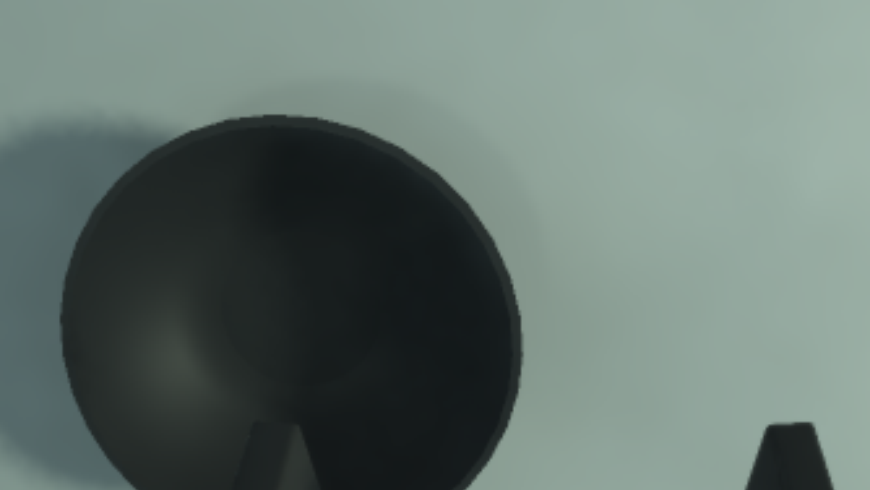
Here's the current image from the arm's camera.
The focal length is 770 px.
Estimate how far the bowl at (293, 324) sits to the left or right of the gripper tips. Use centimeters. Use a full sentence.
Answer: The left/right displacement of the bowl at (293, 324) relative to the tool tip is 8.0 centimeters left.
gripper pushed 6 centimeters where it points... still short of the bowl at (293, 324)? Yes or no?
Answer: Yes.
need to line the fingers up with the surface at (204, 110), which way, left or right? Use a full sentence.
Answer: To center on the surface at (204, 110), the arm must translate left.
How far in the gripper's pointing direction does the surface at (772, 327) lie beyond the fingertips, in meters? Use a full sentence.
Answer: In the pointing direction, the distance still to close between the jaws and the surface at (772, 327) is 0.134 meters.
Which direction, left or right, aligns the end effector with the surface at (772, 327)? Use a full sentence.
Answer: To grasp the surface at (772, 327), the jaws have to slide right.
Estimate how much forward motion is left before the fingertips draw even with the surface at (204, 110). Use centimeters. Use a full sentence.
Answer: Measured along the approach axis, the fingertips are short of the surface at (204, 110) by 13.4 centimeters.
